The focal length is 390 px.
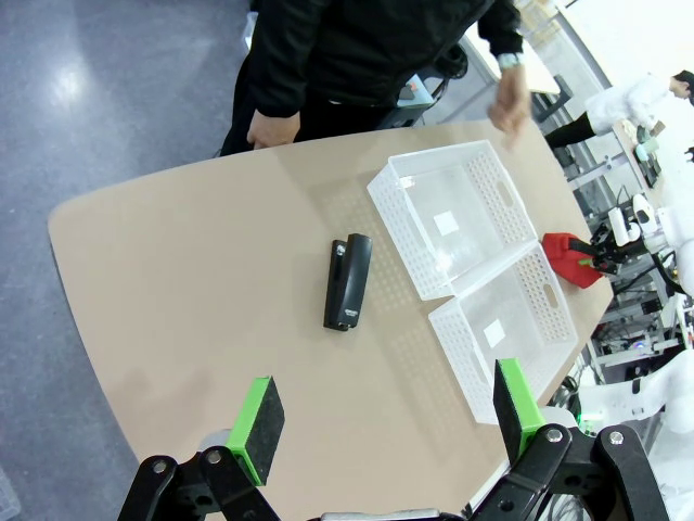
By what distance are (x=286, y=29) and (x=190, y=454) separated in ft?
1.786

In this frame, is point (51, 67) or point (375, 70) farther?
point (51, 67)

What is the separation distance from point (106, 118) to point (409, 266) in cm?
135.8

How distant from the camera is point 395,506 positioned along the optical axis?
17.63 inches

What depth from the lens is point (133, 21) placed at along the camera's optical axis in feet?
4.650

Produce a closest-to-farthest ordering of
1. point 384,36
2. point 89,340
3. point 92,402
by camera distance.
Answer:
point 89,340, point 384,36, point 92,402

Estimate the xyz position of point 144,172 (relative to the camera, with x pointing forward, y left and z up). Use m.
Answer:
(1.286, 0.747, 0.346)

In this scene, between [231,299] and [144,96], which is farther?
[144,96]

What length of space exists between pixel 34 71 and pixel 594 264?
205.8 centimetres

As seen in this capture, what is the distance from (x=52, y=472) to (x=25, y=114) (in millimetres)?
1281

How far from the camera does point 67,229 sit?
1.132 ft

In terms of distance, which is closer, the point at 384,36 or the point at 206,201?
the point at 206,201

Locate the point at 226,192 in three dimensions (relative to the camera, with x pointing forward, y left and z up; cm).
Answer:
(46.0, 14.9, 9.0)

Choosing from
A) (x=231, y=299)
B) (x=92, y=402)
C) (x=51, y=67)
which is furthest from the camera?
(x=51, y=67)

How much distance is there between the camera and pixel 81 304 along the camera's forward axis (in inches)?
13.20

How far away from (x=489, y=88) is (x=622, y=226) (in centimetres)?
87.2

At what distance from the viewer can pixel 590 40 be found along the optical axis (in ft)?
9.220

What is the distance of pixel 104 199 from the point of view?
1.236 ft

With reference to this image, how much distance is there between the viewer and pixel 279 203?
49.7cm

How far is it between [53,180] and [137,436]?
4.011ft

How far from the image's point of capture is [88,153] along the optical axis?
46.59 inches

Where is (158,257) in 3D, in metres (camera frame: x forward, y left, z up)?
(0.395, 0.206, 0.009)

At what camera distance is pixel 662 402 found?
2.342 feet
